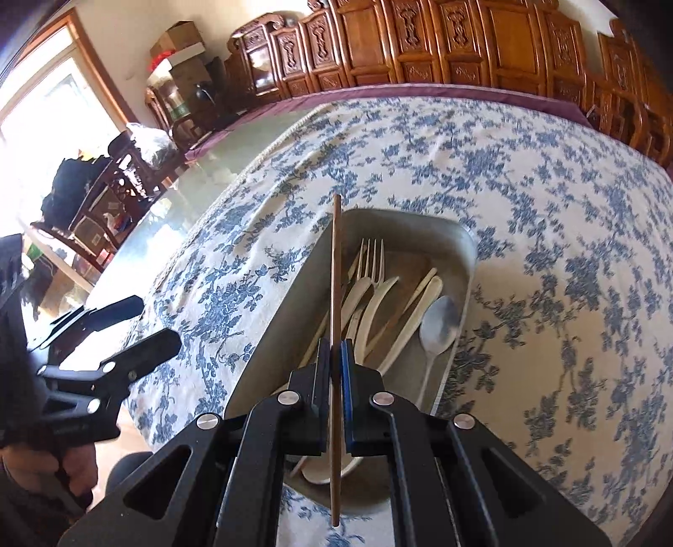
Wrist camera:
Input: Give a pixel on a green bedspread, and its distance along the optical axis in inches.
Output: I don't see a green bedspread.
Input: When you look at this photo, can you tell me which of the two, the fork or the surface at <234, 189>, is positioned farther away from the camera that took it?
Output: The surface at <234, 189>
